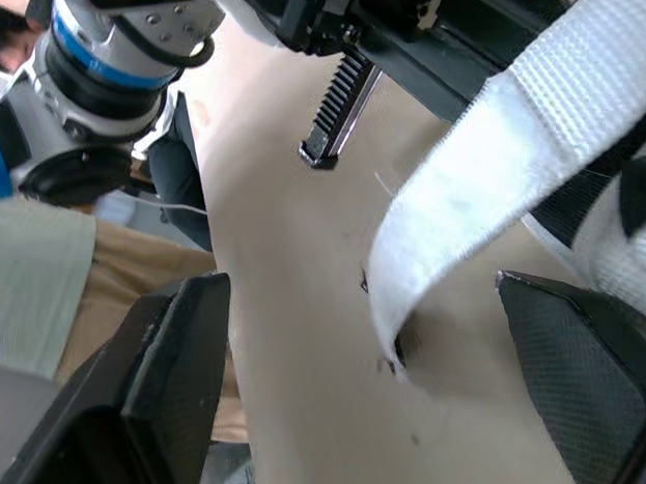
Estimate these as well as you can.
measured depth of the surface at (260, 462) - 14.4 cm
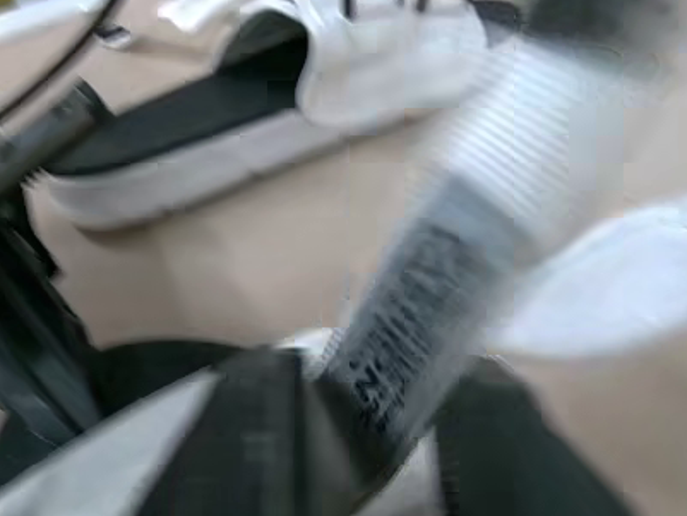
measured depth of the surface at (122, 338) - 22.9 cm
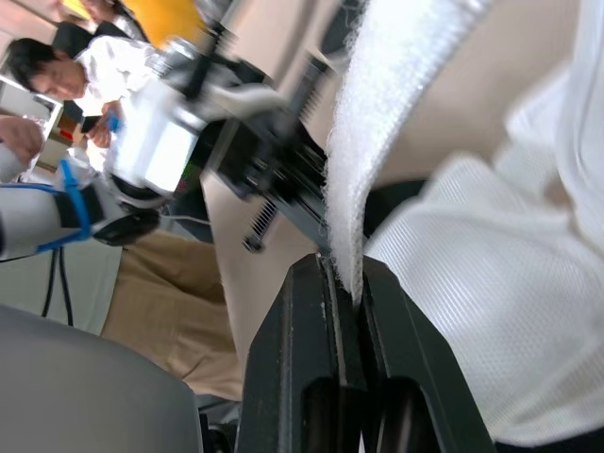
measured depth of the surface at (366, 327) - 6.4 cm
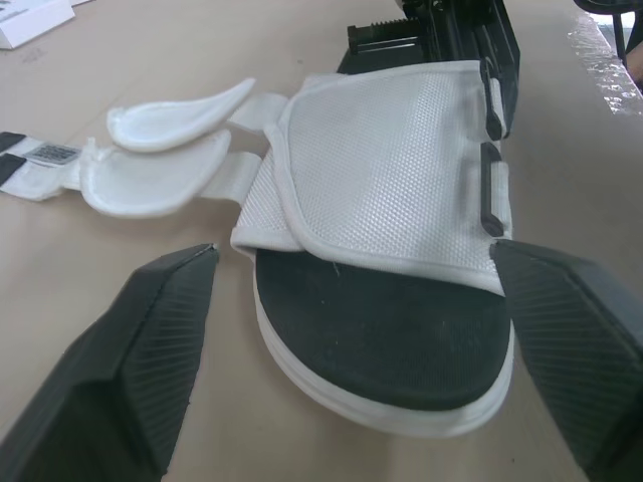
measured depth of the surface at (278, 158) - 15.6 cm
